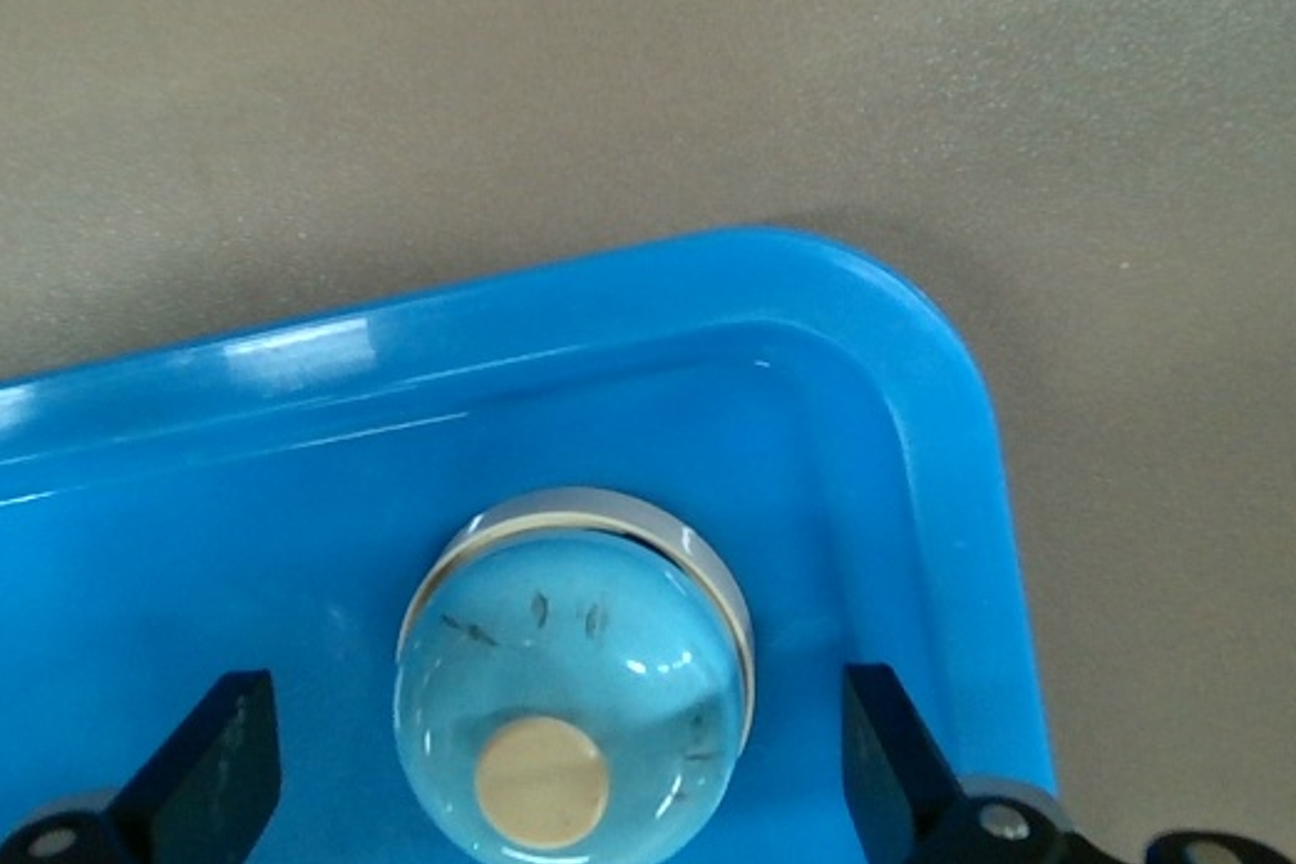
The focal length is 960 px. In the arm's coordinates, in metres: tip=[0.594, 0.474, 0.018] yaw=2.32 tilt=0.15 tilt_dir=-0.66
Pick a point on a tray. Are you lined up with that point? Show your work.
Tray: pixel (60, 547)
Where the gripper would land: (558, 683)
Offset right in the picture ≈ -0.104 m
Offset up in the picture ≈ 0.015 m
Picture right, in the arm's axes = (cos(yaw), sin(yaw)) = (cos(2.32), sin(2.32)) = (-0.681, 0.732)
Picture up, in the arm's axes = (-sin(yaw), cos(yaw)) = (-0.732, -0.681)
Move = offset right × picture right + offset up × picture up = -0.104 × (-0.681, 0.732) + 0.015 × (-0.732, -0.681) = (0.060, -0.086) m
Goal = tip + move = (0.594, 0.474) + (0.060, -0.086) = (0.654, 0.388) m
Length of the move = √(0.060² + (-0.086)²) = 0.105 m
Lined up (within 0.02 m)? 0.105 ≥ 0.02, so no
